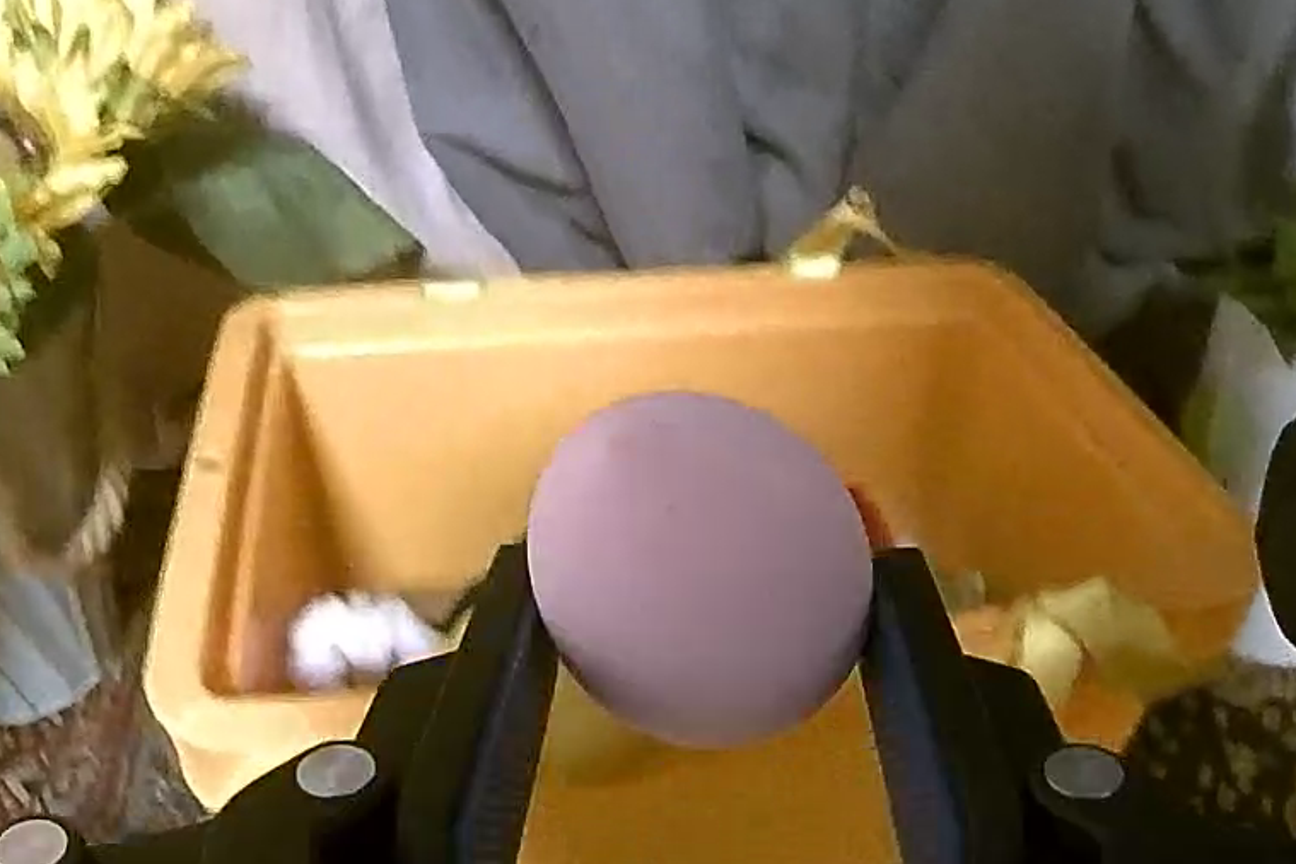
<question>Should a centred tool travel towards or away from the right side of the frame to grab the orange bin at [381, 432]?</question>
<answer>away from</answer>
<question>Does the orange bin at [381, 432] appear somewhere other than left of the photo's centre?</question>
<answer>no</answer>
